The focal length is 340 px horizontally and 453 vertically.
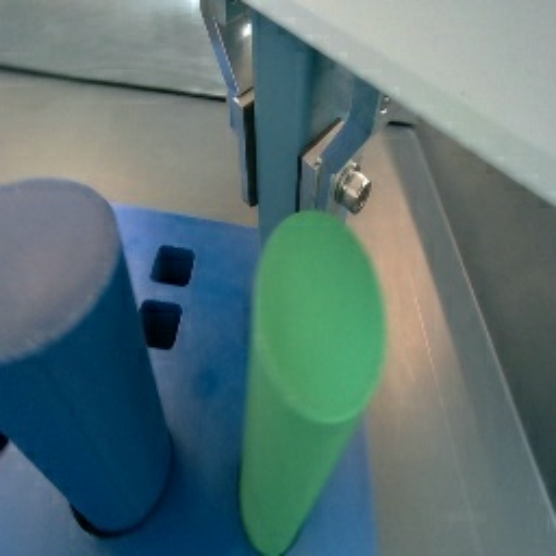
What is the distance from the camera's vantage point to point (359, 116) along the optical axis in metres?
0.109

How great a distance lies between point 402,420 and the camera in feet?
0.738

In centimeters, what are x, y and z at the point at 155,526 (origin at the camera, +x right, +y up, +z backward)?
(-4.7, -7.6, -13.7)

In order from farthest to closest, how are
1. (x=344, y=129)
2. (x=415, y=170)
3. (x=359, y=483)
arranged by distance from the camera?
(x=415, y=170), (x=359, y=483), (x=344, y=129)

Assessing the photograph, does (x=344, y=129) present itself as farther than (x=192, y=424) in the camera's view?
No

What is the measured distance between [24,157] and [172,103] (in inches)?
6.02

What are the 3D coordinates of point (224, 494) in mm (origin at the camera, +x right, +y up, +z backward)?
(-20, -70, -146)

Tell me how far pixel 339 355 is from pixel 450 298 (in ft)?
0.837

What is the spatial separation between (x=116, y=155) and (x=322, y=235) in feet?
1.008

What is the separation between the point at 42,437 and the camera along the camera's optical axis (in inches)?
3.11

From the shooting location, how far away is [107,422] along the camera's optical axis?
0.088 m

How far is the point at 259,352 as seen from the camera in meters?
0.067

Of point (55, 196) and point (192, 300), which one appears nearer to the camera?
point (55, 196)

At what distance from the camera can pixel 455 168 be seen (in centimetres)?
33.6

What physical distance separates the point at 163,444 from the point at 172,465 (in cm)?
1.8

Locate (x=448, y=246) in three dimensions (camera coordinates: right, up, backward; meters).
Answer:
(0.165, 0.022, -0.315)

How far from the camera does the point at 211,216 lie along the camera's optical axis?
0.302 m

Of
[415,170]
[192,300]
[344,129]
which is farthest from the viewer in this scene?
[415,170]

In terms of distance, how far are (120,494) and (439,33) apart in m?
0.133

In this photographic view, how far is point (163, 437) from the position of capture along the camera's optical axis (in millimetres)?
135

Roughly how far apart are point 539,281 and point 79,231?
285 millimetres

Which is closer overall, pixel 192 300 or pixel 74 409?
pixel 74 409

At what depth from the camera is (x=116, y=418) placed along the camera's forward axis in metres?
0.090
